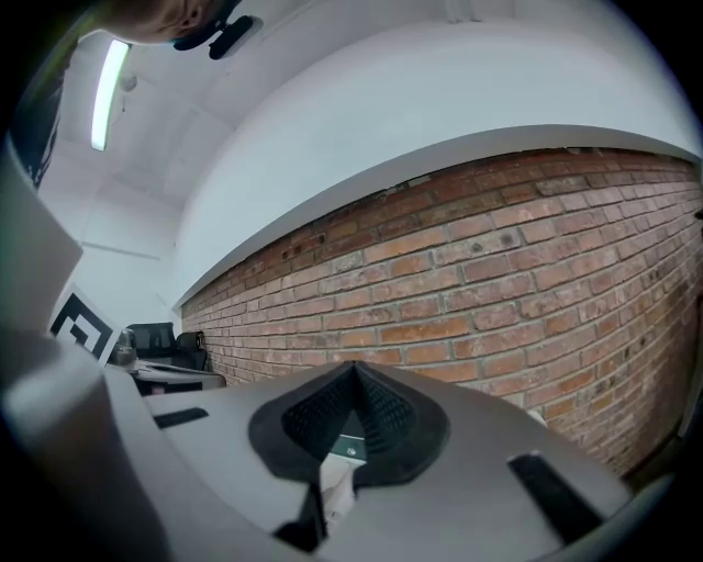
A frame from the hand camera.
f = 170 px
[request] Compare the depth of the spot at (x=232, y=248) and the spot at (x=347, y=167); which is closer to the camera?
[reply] spot at (x=347, y=167)
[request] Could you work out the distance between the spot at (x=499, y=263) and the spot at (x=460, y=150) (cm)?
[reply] 29.7
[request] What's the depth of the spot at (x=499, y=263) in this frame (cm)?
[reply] 33.0
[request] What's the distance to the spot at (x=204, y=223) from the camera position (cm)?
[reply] 93.5
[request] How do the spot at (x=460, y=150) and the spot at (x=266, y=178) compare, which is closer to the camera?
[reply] spot at (x=460, y=150)
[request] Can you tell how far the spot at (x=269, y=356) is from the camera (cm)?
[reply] 64.1
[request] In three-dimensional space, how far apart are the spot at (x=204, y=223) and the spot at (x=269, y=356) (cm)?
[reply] 108.0
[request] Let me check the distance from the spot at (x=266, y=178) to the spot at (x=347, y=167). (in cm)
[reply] 40.7
